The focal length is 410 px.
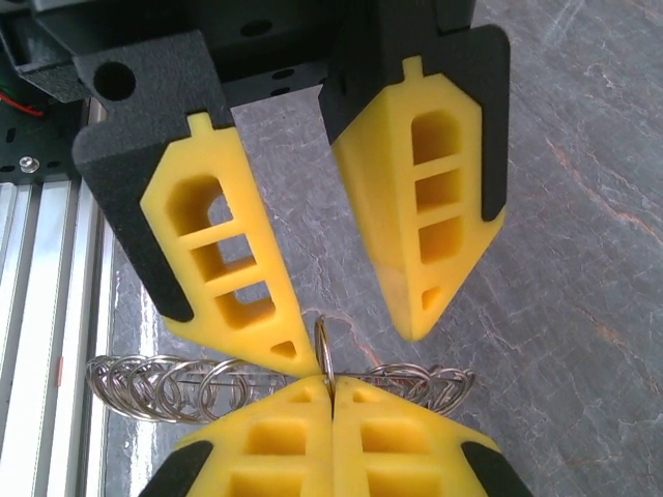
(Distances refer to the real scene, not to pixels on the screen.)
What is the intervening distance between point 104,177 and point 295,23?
4.8 centimetres

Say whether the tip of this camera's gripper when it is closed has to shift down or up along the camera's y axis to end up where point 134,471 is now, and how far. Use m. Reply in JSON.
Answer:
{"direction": "down", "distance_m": 0.104}

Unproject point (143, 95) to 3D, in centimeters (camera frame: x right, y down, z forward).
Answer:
(-3.2, -2.5, 6.8)

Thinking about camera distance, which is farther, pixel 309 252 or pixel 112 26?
pixel 309 252

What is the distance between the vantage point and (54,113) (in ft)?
1.15

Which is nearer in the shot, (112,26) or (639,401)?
(112,26)

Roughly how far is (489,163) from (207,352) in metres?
0.24

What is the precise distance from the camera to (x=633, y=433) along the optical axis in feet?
0.90

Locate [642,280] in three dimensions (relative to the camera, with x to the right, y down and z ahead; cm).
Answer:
(24.9, 2.8, 32.5)

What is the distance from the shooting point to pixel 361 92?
0.09 meters

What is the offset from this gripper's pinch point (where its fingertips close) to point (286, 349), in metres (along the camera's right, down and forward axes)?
(-0.012, -0.011, 0.000)

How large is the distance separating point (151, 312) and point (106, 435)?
82mm

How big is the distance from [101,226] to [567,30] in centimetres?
52.2

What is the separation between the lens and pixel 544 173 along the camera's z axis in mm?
365

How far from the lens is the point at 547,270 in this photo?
323 millimetres

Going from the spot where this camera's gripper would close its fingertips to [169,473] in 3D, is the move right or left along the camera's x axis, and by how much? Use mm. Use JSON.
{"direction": "left", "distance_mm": 24}

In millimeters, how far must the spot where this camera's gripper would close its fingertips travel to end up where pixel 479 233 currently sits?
50

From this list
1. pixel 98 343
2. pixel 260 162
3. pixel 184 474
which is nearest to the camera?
pixel 184 474

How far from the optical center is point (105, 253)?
30.8cm

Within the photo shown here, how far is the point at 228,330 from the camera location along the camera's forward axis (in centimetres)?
8.5

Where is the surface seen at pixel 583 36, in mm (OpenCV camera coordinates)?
(280, -235, 453)

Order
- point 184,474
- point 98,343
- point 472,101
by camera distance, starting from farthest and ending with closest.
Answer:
point 98,343 → point 472,101 → point 184,474

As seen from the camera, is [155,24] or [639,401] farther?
[639,401]

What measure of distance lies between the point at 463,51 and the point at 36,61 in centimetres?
8.3

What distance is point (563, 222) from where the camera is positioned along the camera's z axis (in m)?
0.34

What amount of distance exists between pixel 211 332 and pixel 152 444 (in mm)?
218

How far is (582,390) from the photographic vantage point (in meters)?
0.28
